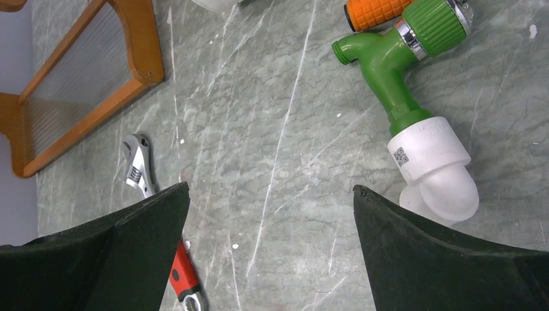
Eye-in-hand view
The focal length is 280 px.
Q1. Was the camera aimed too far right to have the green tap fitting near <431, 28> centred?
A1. no

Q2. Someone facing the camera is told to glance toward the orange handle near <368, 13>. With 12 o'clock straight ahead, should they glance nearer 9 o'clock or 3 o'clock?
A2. 9 o'clock

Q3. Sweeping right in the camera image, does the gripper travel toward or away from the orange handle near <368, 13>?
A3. toward

